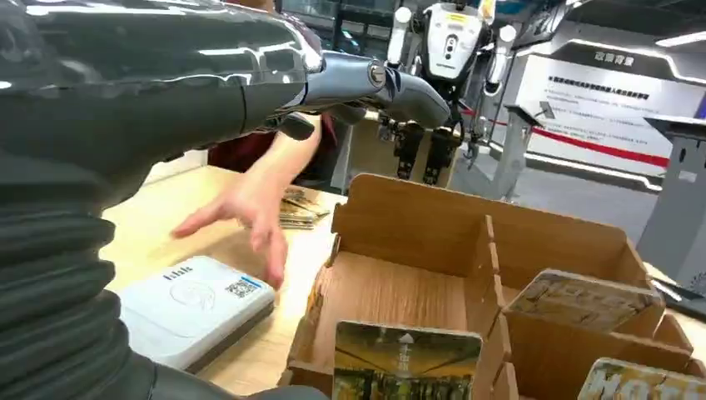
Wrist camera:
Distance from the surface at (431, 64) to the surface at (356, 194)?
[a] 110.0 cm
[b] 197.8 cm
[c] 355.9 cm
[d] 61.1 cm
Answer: [b]
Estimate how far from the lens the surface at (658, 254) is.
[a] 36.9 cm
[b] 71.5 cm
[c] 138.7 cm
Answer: [c]
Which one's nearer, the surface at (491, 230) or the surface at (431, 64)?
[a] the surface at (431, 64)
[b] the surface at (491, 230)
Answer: [b]
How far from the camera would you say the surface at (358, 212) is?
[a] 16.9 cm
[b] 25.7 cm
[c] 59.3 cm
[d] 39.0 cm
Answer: [b]
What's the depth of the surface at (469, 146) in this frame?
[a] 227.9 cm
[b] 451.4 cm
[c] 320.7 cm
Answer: [a]
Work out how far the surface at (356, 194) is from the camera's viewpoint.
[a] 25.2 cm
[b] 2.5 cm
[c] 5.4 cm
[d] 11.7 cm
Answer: [a]
